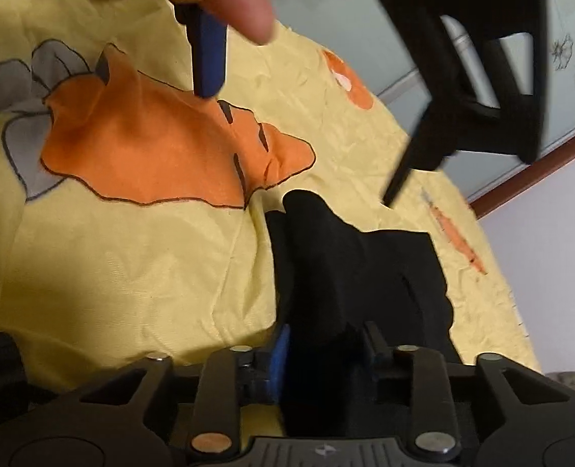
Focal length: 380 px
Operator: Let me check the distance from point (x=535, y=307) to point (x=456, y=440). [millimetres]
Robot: 1472 mm
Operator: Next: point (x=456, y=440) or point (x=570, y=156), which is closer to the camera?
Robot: point (x=456, y=440)
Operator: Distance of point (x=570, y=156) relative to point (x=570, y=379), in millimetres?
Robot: 872 mm
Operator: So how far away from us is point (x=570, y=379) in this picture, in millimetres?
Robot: 999 mm
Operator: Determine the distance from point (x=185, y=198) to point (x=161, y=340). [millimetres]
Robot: 62 mm
